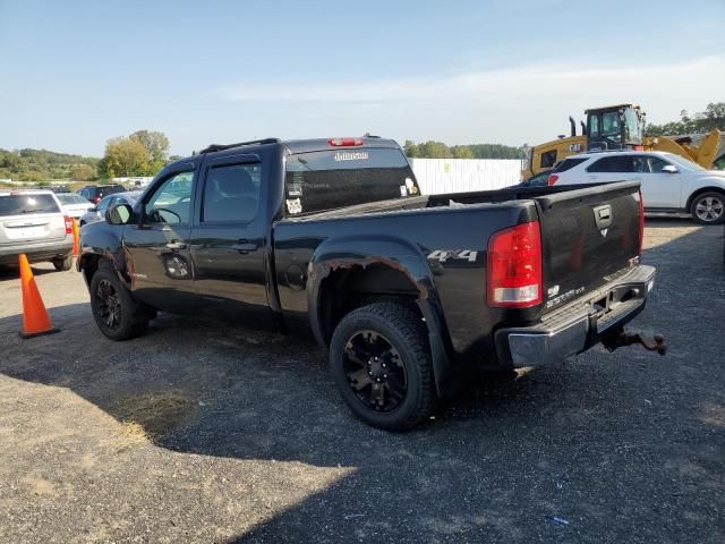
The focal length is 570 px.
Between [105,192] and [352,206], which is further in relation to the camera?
[105,192]

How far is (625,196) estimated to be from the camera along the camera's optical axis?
3.84 m

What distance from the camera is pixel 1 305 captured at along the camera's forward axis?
336 inches

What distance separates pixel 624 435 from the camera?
11.0 ft

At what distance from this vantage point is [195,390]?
4543 mm

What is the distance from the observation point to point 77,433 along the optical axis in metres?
3.93

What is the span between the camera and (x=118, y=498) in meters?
3.09

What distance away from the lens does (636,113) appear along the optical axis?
59.4 feet

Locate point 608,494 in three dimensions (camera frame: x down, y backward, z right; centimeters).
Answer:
(108, -280, 120)

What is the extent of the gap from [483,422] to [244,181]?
2.50 m

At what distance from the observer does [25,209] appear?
10734 millimetres

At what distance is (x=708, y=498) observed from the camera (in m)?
2.70

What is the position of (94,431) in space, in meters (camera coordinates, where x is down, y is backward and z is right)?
(1.09, -3.94, -1.84)

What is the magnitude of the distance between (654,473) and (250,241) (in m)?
2.95

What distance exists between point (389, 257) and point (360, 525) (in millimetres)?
1446

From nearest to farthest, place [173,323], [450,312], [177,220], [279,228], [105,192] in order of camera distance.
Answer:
1. [450,312]
2. [279,228]
3. [177,220]
4. [173,323]
5. [105,192]

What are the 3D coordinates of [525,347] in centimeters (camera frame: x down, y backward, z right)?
(39, -295, 83)

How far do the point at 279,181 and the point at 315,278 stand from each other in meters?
0.85

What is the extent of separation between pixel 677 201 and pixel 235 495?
41.8 feet

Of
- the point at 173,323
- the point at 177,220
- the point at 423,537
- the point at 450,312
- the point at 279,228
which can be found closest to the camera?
the point at 423,537

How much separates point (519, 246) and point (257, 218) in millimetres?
2076

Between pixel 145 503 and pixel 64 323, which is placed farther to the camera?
pixel 64 323
